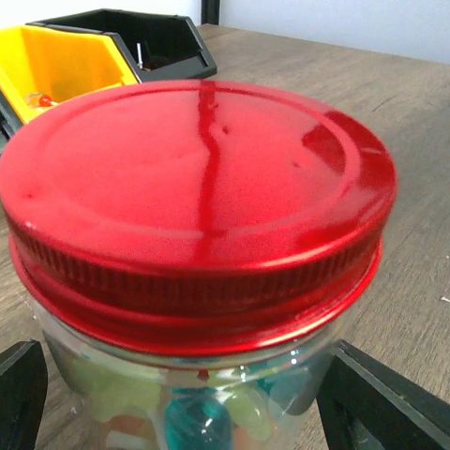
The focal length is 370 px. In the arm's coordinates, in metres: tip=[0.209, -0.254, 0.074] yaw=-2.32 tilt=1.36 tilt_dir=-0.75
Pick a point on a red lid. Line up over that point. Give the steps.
Red lid: at (190, 217)
Where the gripper would land: (179, 362)
Offset right in the image ~ 0.001 m
Offset up in the image ~ -0.017 m, ignoring height (the point only appears above the landing spot because of the viewpoint)
Image right, in the arm's axes = (cos(yaw), sin(yaw)) = (cos(-2.32), sin(-2.32)) = (-0.681, -0.732)
Image up, in the arm's axes = (-sin(yaw), cos(yaw)) = (0.732, -0.681)
Move = offset right * image right + offset up * image up = 0.001 * (-0.681, -0.732) + (-0.017) * (0.732, -0.681) = (-0.013, 0.011) m
Target = tip + move = (0.209, -0.254) + (-0.013, 0.011) = (0.196, -0.243) m
Distance to move = sqrt((-0.013)**2 + 0.011**2) = 0.017 m
Already lined up (within 0.02 m)? 0.017 < 0.02, so yes
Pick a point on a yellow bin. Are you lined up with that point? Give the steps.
Yellow bin: at (28, 60)
Where the gripper would land: (179, 362)
Offset right in the image ~ -0.169 m
Offset up in the image ~ 0.388 m
Image right, in the arm's axes = (cos(yaw), sin(yaw)) = (cos(-2.32), sin(-2.32)) = (-0.681, -0.732)
Image up, in the arm's axes = (-sin(yaw), cos(yaw)) = (0.732, -0.681)
Move = offset right * image right + offset up * image up = -0.169 * (-0.681, -0.732) + 0.388 * (0.732, -0.681) = (0.399, -0.141) m
Target = tip + move = (0.209, -0.254) + (0.399, -0.141) = (0.608, -0.395) m
Distance to move = sqrt(0.399**2 + (-0.141)**2) = 0.423 m
Lined up (within 0.02 m)? 0.423 >= 0.02, so no
